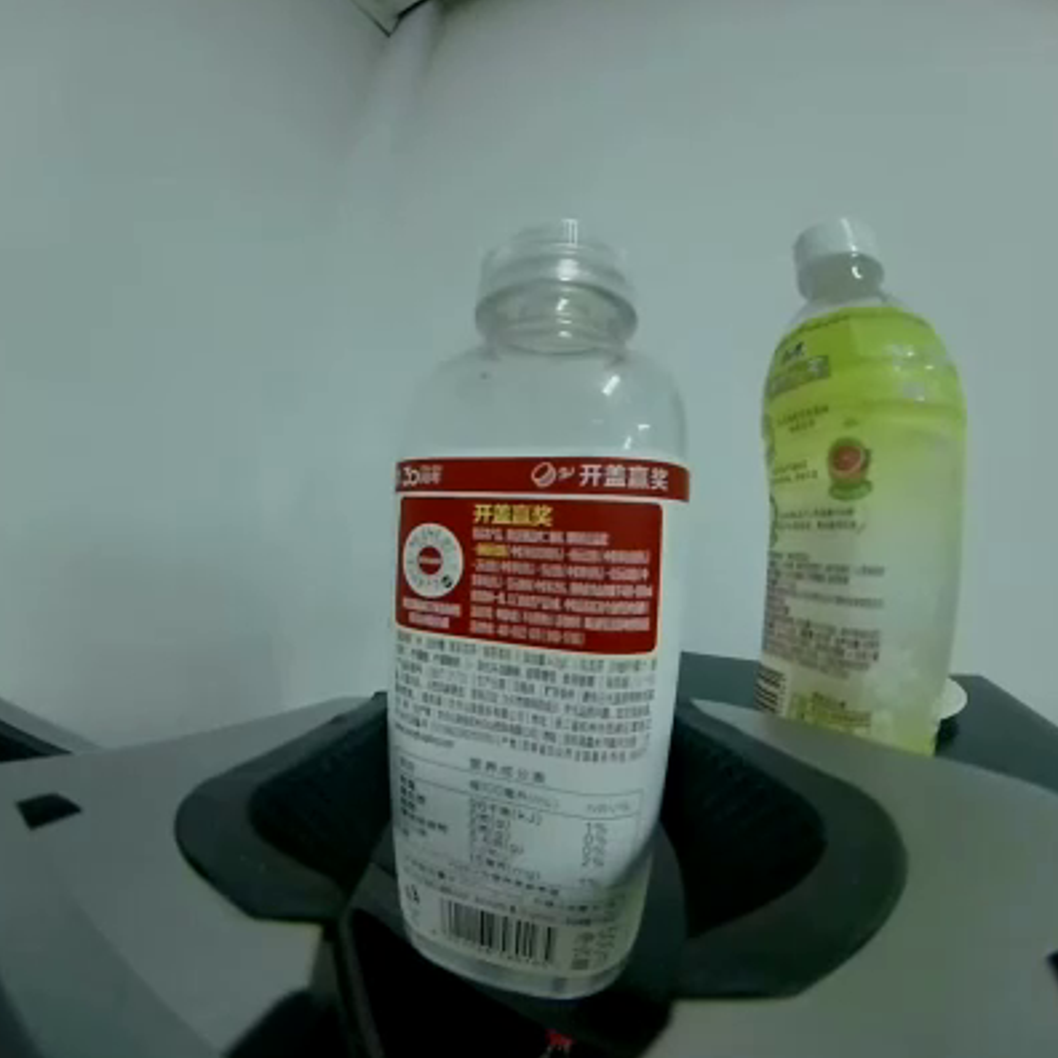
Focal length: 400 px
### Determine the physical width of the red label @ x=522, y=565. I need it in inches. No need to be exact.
~1 inch.

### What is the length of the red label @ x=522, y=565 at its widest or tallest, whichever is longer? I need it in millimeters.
~45 millimeters.

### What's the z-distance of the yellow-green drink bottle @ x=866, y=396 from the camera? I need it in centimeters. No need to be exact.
~8 centimeters.

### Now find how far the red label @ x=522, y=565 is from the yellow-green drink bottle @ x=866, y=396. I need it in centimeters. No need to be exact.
~10 centimeters.

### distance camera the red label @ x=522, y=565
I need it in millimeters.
~65 millimeters.

